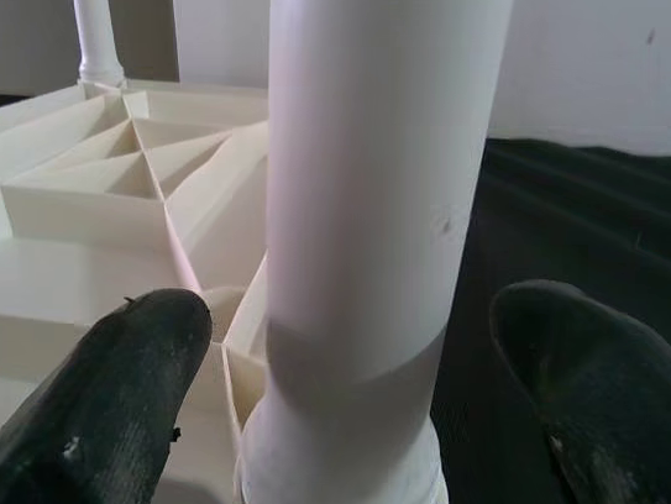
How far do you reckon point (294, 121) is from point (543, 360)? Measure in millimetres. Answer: 57 mm.
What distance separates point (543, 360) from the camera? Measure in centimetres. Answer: 8.5 cm.
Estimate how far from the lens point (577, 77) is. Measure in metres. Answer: 0.527 m.
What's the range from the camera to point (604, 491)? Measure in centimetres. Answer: 6.8 cm.
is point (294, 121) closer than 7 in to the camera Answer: Yep.
